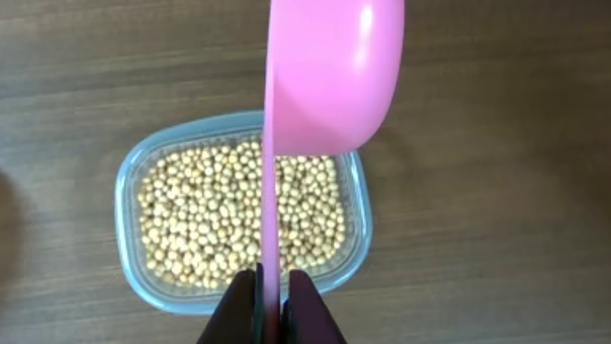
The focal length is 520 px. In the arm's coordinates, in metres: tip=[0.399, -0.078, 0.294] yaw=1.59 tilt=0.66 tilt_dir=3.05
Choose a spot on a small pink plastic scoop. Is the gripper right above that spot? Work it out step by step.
Small pink plastic scoop: pixel (334, 29)
Where the gripper would land: (243, 244)
Offset right in the picture ≈ 0.014 m
Offset up in the picture ≈ 0.054 m
Picture right, in the arm's axes = (cos(yaw), sin(yaw)) = (cos(1.59), sin(1.59)) = (-0.019, 1.000)
Picture up, in the arm's axes = (-sin(yaw), cos(yaw)) = (-1.000, -0.019)
Move = offset right × picture right + offset up × picture up = 0.014 × (-0.019, 1.000) + 0.054 × (-1.000, -0.019) = (-0.054, 0.013) m
New position = tip + move = (0.399, -0.078) + (-0.054, 0.013) = (0.345, -0.065) m
Length of the move = √((-0.054)² + 0.013²) = 0.056 m
Lined up (within 0.02 m)? 0.056 ≥ 0.02, so no
